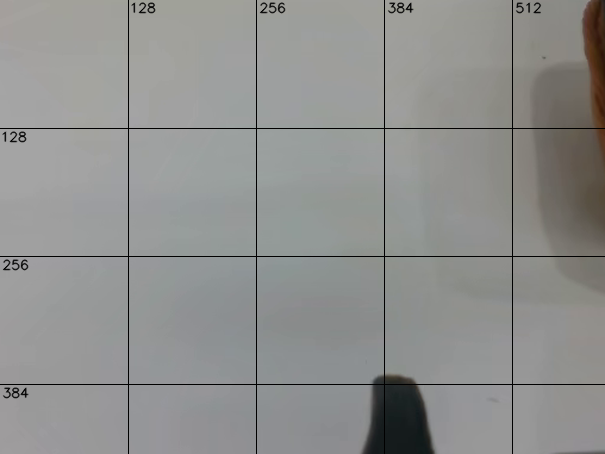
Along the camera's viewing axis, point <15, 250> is 54.8 cm out.
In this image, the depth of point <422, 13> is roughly 65.2 cm.
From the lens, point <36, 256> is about 54.5 cm away.
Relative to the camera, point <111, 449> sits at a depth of 47.3 cm.
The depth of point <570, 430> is 46.9 cm.
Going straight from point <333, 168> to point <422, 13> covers 18.0 cm.
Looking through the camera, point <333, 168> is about 57.6 cm away.
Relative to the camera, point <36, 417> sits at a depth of 48.6 cm.
